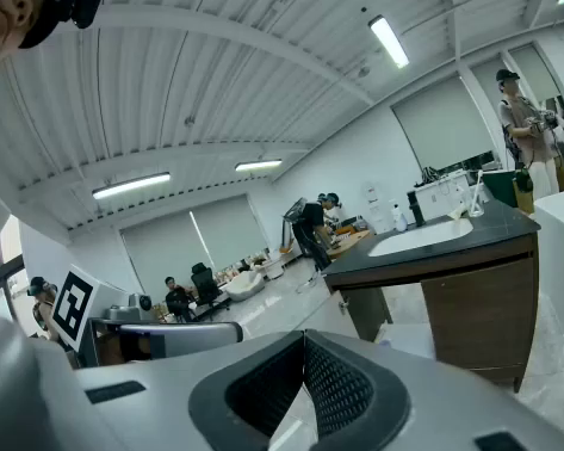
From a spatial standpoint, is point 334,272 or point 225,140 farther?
point 225,140

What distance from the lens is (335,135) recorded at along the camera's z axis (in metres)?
4.01

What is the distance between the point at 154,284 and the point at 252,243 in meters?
2.69

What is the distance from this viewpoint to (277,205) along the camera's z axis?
18.908ft

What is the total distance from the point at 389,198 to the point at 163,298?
5.48 metres

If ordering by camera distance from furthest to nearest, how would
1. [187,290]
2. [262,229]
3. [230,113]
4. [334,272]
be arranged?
1. [262,229]
2. [187,290]
3. [230,113]
4. [334,272]

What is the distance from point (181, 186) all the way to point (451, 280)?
15.219 feet

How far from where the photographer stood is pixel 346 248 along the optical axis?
231.9cm

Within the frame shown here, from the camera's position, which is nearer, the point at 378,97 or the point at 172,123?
the point at 172,123

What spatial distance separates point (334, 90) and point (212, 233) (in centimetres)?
414.8

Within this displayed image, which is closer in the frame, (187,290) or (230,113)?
(230,113)

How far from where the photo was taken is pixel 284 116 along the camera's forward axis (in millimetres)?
3007

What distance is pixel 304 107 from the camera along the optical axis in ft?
9.63

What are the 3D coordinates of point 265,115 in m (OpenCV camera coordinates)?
(-0.305, -1.822, 2.789)

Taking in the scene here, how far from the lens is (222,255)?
4.62 metres

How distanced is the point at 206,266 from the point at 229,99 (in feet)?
11.88

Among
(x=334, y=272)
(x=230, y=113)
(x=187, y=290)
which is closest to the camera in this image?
(x=334, y=272)

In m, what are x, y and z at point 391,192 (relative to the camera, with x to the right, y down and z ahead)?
(2.350, -0.756, 3.469)

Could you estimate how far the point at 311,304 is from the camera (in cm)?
230.3

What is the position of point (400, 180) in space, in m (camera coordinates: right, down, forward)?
(2.449, -0.995, 3.292)

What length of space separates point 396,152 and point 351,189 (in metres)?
1.32

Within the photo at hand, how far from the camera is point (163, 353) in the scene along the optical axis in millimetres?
107

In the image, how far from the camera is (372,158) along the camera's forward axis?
11.755ft
